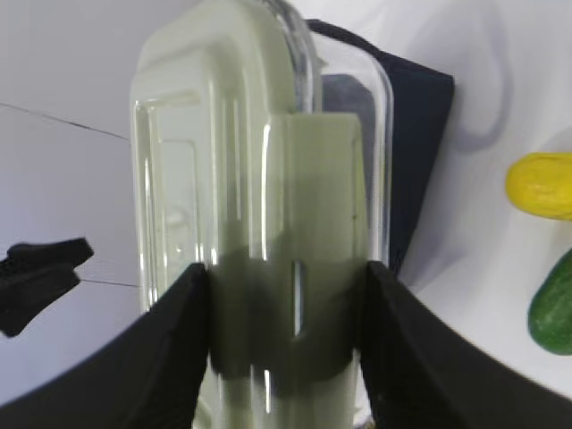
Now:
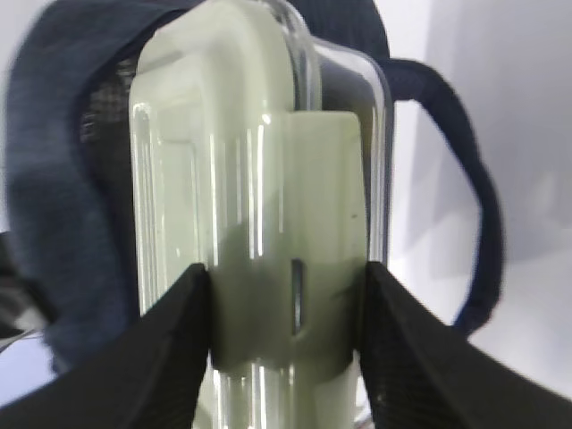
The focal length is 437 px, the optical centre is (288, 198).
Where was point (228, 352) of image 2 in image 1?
moved
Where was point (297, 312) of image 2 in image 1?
moved
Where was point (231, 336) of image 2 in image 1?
moved
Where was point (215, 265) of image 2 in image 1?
moved
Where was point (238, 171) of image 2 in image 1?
moved
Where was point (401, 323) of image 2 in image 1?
on the gripper
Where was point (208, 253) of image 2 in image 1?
moved
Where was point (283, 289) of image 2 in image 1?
moved
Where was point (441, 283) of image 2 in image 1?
hidden
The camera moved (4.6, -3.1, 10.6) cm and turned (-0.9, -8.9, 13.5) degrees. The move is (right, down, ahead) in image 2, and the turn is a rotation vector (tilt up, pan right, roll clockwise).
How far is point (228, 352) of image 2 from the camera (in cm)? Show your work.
In image 1: it moved, so can't triangulate
Estimated depth ≈ 10.4 cm
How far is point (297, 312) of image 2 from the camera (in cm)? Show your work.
In image 1: it moved, so can't triangulate
Estimated depth ≈ 9.5 cm
